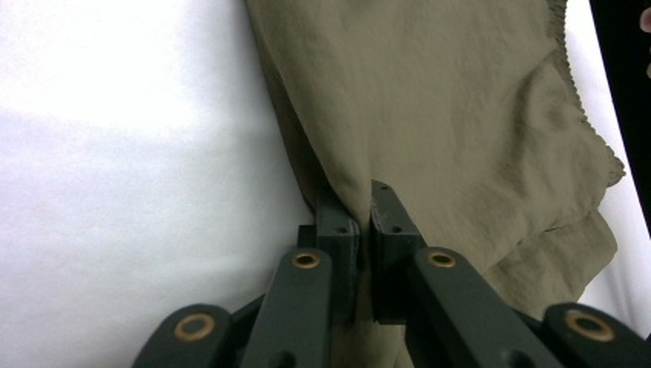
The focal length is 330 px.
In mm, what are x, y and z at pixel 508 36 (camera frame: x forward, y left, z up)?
(198, -110, 89)

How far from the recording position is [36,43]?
0.257 feet

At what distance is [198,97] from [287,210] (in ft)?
0.14

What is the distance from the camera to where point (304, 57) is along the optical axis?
0.271 feet

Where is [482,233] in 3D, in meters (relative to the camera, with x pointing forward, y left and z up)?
(0.145, -0.069, -0.022)

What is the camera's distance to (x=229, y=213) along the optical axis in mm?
99

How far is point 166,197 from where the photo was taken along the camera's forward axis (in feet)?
0.29

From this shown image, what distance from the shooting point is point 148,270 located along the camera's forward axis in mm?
84

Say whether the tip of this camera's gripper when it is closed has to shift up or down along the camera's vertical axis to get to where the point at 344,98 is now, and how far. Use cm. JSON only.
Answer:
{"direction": "up", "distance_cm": 2.9}

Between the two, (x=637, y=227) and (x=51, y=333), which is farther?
(x=637, y=227)

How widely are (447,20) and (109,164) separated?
169mm

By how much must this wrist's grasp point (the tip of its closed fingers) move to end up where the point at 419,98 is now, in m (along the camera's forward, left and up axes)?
(0.039, -0.034, 0.047)

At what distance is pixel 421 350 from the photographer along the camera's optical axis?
70 millimetres

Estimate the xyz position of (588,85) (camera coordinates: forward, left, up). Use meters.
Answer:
(0.361, -0.288, 0.109)

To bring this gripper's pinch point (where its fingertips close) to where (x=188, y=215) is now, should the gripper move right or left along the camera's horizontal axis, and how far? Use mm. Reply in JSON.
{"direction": "left", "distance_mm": 48}

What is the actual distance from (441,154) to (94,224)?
137 mm

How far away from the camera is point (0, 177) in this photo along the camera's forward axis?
0.07 m

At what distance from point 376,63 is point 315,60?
0.187 feet

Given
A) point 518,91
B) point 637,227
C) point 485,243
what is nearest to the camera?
point 485,243

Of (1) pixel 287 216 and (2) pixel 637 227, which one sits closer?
(1) pixel 287 216

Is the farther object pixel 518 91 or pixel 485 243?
pixel 518 91

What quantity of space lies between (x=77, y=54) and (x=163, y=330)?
0.07 m

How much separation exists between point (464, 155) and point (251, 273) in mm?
121

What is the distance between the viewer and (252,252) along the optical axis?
10.2cm

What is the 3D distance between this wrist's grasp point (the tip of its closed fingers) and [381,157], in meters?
0.02

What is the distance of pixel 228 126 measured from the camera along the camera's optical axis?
0.10 meters

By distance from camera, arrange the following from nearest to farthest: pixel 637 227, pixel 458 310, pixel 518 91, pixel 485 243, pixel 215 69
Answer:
1. pixel 458 310
2. pixel 215 69
3. pixel 485 243
4. pixel 518 91
5. pixel 637 227
